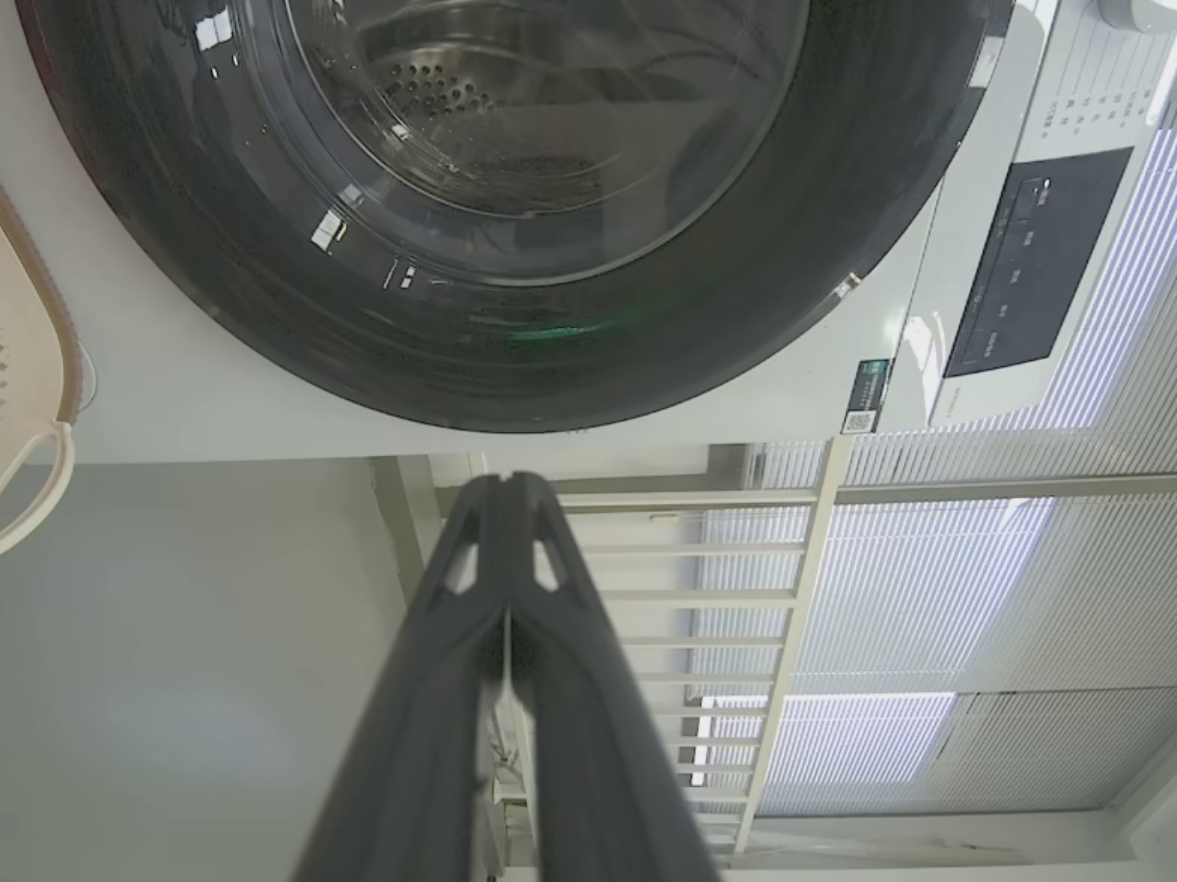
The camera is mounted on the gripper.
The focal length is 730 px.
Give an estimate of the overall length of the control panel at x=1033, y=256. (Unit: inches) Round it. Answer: I make the control panel at x=1033, y=256 about 6 in.
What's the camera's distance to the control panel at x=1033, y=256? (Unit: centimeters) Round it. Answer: Depth: 46 cm.
